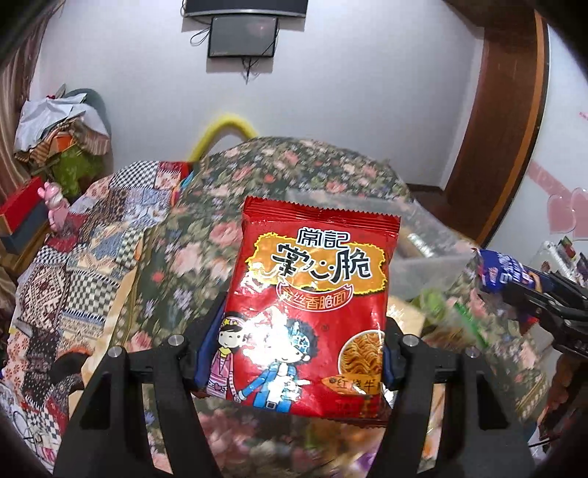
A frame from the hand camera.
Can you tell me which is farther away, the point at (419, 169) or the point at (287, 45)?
The point at (419, 169)
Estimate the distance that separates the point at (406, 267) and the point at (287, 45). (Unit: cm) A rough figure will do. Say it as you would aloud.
One hundred forty-eight centimetres
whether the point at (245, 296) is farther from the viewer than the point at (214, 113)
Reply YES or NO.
NO
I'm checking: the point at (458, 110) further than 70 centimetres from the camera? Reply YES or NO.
YES
